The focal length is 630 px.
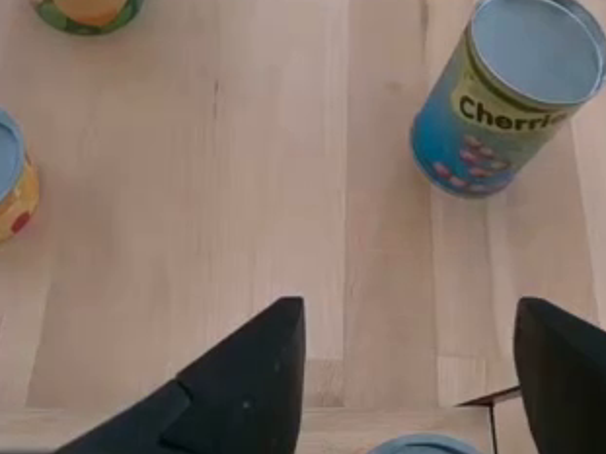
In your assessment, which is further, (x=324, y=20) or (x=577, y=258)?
(x=324, y=20)

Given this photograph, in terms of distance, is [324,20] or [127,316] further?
[324,20]

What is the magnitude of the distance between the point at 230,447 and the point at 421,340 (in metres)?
0.26

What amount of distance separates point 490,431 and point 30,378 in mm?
199

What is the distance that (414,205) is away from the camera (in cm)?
34.5

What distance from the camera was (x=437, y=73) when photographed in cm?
38.3

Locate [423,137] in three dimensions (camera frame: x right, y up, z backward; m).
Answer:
(0.066, 0.049, -0.340)

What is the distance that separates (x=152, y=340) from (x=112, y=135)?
0.11 m

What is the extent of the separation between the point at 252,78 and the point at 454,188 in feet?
0.43

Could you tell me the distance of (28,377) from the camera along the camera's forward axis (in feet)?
0.94

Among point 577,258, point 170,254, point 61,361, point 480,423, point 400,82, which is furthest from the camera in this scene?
point 400,82

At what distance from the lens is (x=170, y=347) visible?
299mm

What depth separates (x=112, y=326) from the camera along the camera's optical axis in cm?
30.0

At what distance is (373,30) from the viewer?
0.39m

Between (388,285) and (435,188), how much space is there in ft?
0.21

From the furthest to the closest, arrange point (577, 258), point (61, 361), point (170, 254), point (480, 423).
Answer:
point (577, 258), point (170, 254), point (61, 361), point (480, 423)

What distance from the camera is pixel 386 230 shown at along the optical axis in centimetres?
33.7

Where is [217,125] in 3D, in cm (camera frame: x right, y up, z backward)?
(-4.6, 5.5, -34.9)

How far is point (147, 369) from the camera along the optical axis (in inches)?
11.57

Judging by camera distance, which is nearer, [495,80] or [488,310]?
[495,80]

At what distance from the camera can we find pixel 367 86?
14.66 inches

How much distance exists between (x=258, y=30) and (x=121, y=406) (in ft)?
0.73

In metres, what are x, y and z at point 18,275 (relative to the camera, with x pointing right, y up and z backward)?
(-0.131, -0.023, -0.304)
